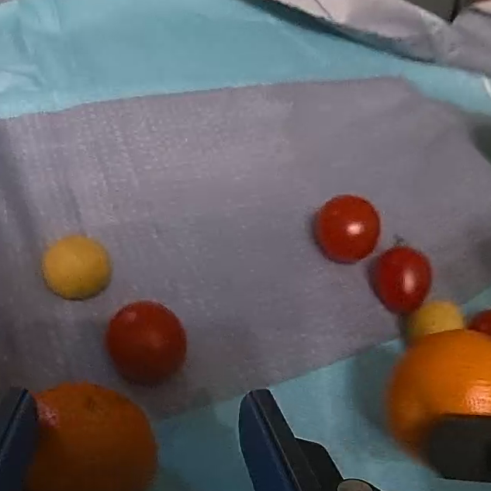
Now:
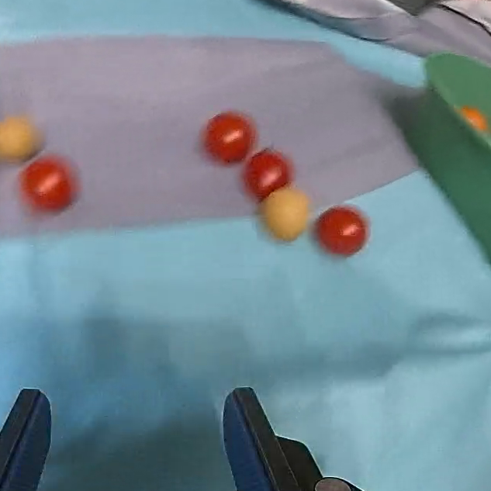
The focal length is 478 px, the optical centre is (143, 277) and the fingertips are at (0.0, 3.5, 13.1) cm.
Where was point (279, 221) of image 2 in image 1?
[439, 345]
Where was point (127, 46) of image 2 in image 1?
[191, 105]
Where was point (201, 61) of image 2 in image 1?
[276, 119]
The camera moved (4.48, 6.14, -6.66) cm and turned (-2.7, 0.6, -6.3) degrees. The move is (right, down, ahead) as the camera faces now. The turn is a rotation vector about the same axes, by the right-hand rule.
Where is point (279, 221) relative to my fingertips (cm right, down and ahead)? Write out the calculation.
In image 1: (439, 345)
Lens distortion: too large to triangulate
Depth by eye ≈ 23.6 cm
Right of the camera ≈ 6.9 cm
Down from the camera ≈ -2.8 cm
Offset = (right, down, depth) - fingertips = (6.9, -2.8, 23.6) - (0.0, 3.5, 13.1) = (6.9, -6.3, 10.5) cm
Between the fingers? no
